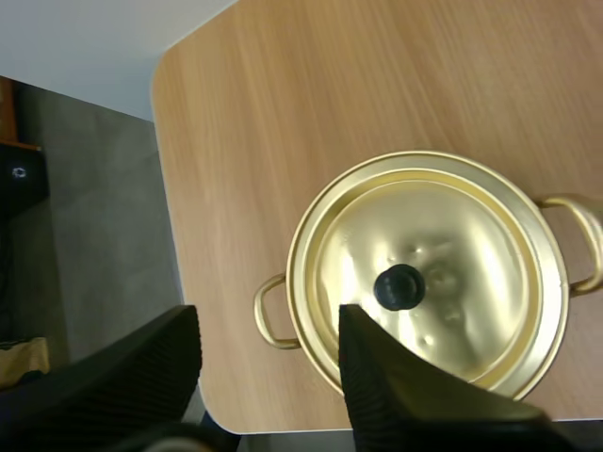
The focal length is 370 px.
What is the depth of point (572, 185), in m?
0.25
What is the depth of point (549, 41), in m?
0.26
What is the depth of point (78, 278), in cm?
183.5
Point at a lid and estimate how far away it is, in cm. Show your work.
Position in the image: (426, 239)
Edges: (288, 267), (565, 277)
Span in pixels = √((565 - 288)² + (277 - 267)²) = 277 px
True span ≈ 17.4 cm
Distance from the camera = focal length · true span / span in pixels = 370 · 17.4 / 277 = 23.2 cm
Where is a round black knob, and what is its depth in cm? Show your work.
Position in the image: (399, 289)
Edges: (374, 287), (424, 287)
Span in pixels = 424 - 374 = 50 px
True span ≈ 2.8 cm
Distance from the camera = focal length · true span / span in pixels = 370 · 2.8 / 50 = 20.7 cm
